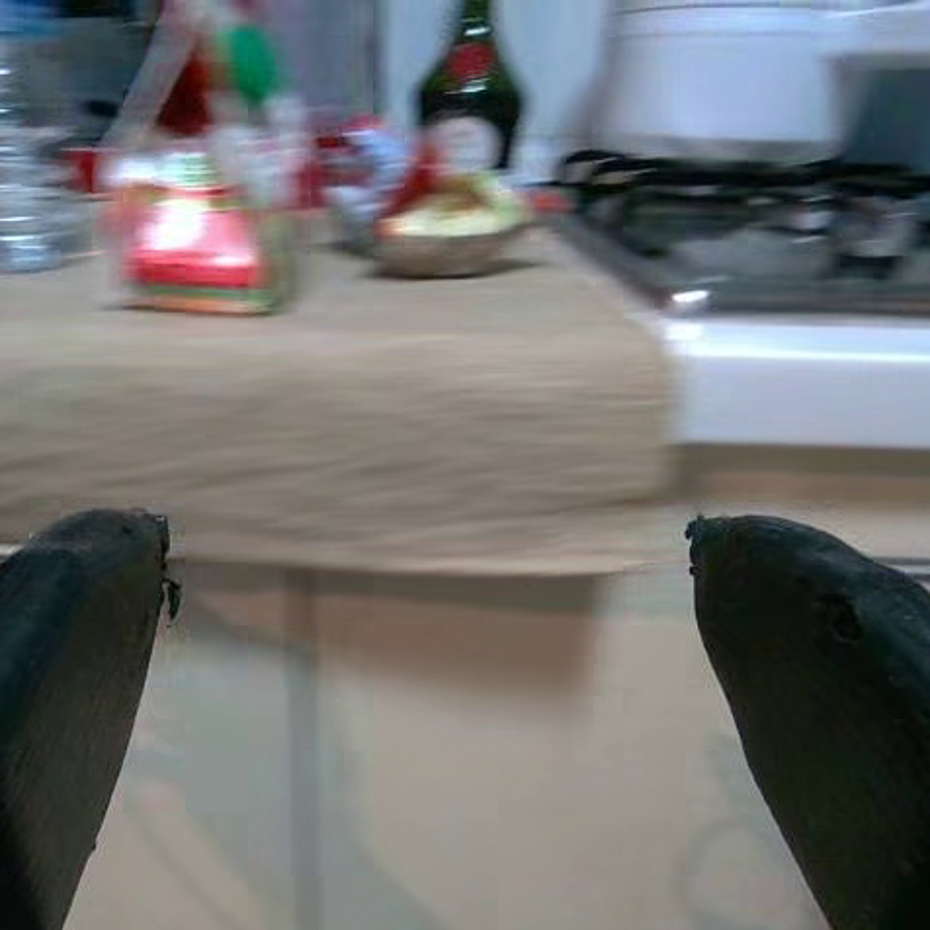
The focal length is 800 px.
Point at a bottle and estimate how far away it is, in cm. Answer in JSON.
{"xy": [465, 98], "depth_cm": 65.7}
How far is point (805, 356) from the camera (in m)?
0.28
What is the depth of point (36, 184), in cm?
36.0
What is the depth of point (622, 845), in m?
0.40
